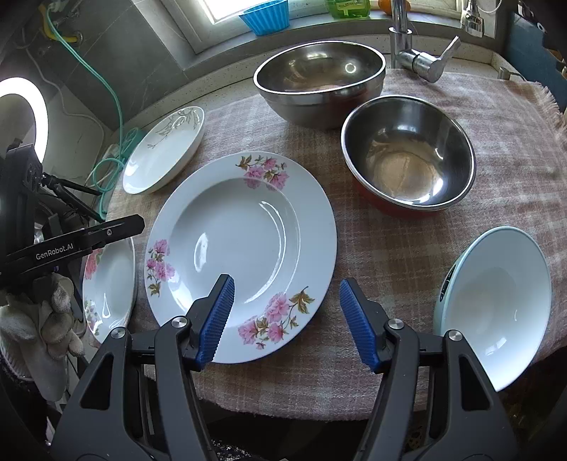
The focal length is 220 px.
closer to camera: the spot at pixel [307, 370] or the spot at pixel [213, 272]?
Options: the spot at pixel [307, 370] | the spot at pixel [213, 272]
the spot at pixel [307, 370]
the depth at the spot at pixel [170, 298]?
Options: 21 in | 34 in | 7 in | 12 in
7 in
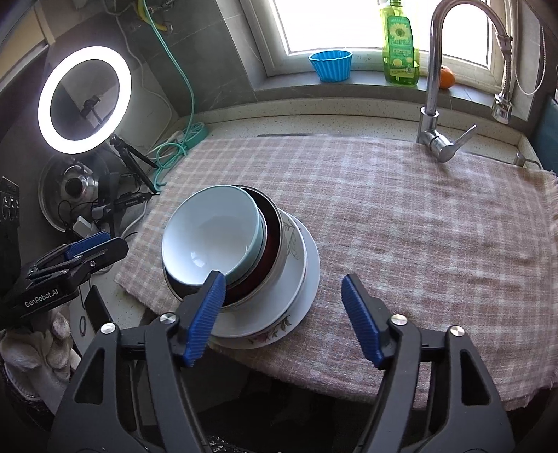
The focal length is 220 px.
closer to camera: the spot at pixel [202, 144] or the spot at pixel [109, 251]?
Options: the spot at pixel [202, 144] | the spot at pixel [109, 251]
the spot at pixel [109, 251]
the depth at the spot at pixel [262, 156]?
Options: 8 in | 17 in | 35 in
17 in
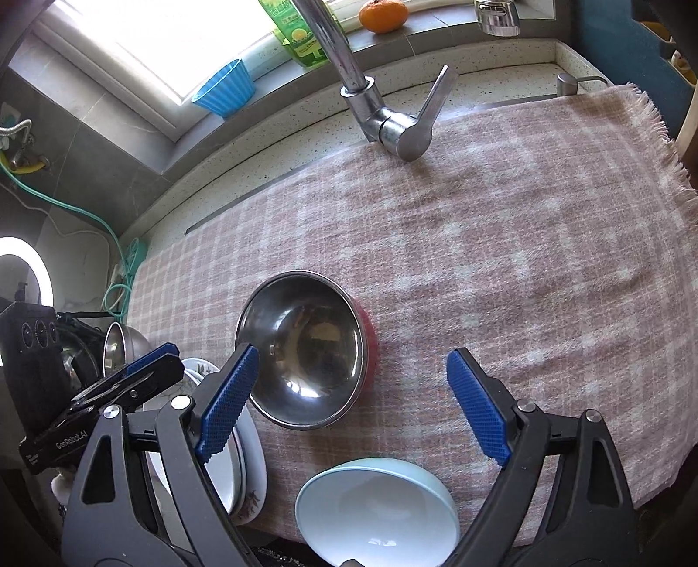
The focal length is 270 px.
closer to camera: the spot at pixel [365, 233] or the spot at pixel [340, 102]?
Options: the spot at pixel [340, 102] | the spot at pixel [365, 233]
the spot at pixel [365, 233]
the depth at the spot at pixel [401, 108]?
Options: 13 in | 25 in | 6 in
13 in
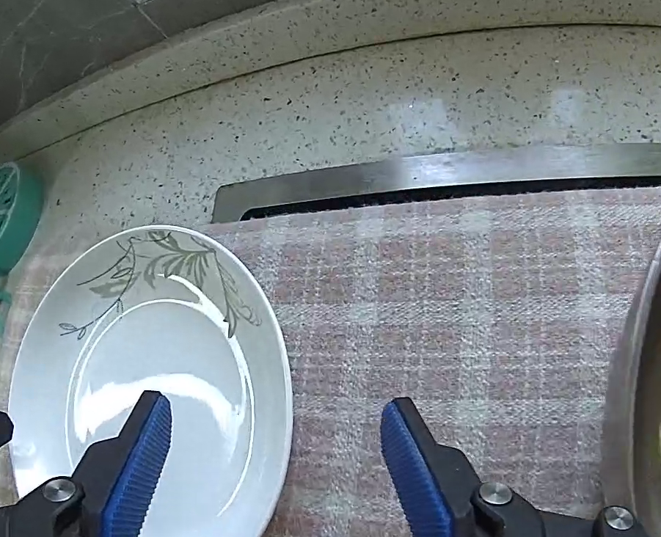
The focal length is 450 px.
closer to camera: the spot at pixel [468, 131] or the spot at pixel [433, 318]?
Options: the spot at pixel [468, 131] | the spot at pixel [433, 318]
the spot at pixel [433, 318]
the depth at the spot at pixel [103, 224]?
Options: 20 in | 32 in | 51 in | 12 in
12 in
